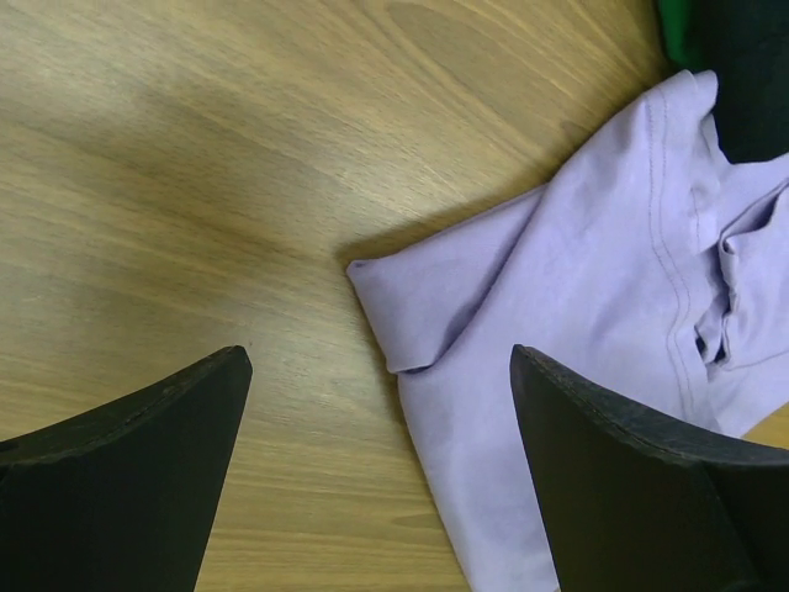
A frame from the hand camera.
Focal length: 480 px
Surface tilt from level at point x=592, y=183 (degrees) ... 26°
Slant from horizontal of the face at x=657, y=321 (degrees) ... 5°
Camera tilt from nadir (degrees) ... 30°
